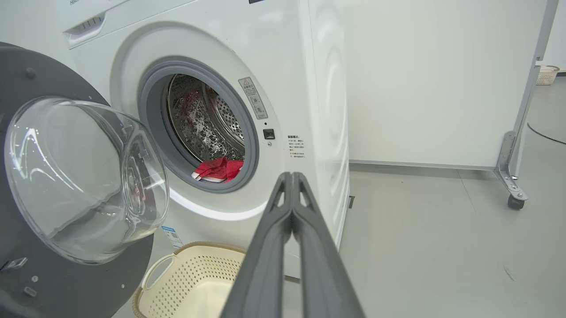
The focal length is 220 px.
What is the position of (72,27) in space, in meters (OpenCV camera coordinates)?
(-0.428, -0.303, 0.420)

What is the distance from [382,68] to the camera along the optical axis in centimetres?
74.0

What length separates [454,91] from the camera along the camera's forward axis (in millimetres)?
697

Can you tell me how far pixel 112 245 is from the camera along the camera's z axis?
328 millimetres

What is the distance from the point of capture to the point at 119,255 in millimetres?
363

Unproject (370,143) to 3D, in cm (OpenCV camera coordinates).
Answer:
(35.8, -13.0, 87.9)

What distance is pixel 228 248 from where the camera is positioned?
22.48 inches

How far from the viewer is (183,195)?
59.7cm

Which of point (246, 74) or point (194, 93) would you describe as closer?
point (246, 74)

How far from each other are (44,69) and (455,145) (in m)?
1.09

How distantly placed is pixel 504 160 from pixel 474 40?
420 millimetres

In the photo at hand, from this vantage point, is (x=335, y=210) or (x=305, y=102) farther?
(x=335, y=210)

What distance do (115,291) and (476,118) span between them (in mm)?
1063

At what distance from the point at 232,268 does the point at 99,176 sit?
401mm

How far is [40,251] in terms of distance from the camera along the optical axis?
0.24 m

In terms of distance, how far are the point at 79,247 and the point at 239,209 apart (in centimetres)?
29.9

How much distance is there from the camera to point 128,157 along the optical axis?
1.165 feet

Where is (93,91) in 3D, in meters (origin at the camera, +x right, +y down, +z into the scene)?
(-0.371, -0.166, 0.417)

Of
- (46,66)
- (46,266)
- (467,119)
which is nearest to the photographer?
(46,266)

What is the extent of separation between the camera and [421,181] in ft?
2.86

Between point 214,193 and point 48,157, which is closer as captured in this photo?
point 48,157

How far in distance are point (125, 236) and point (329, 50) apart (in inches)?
18.98

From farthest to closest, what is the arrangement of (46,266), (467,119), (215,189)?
1. (467,119)
2. (215,189)
3. (46,266)
